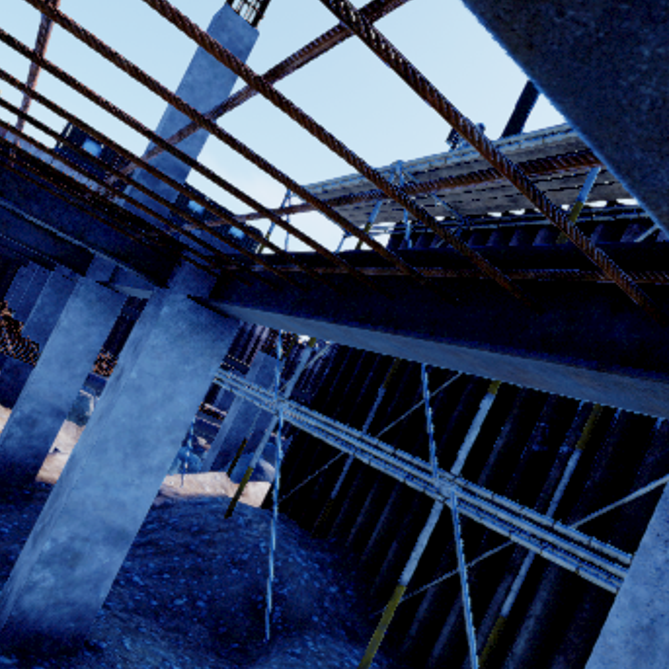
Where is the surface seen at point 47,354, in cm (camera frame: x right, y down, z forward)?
(-405, 35, 935)

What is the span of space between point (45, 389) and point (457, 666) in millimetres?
6836

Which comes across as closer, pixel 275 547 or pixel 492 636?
pixel 492 636

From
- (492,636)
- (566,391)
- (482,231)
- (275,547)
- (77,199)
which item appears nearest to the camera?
(566,391)

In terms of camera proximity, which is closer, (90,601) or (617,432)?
(90,601)

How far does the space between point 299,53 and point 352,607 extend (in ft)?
24.9

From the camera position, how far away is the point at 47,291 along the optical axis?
45.6 ft

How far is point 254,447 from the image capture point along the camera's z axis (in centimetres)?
2707

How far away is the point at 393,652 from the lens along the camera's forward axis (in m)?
7.19

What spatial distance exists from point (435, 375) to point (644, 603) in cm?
834

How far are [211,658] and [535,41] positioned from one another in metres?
6.72

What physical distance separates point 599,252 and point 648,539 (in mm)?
688

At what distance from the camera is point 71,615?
4900mm

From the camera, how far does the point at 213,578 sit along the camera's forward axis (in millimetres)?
7541

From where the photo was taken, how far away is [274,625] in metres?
6.97

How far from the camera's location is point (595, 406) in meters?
6.49

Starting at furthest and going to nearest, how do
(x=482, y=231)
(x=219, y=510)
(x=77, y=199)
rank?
(x=482, y=231)
(x=219, y=510)
(x=77, y=199)

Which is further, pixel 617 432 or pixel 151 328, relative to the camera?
pixel 617 432

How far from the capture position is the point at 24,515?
8.34 metres

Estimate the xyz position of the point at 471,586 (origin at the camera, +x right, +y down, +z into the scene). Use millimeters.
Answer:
(1600, 2946, 6846)

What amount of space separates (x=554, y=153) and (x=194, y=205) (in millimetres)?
34612

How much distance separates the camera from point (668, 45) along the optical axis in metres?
0.56

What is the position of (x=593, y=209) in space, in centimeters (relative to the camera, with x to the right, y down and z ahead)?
(335, -156, 802)
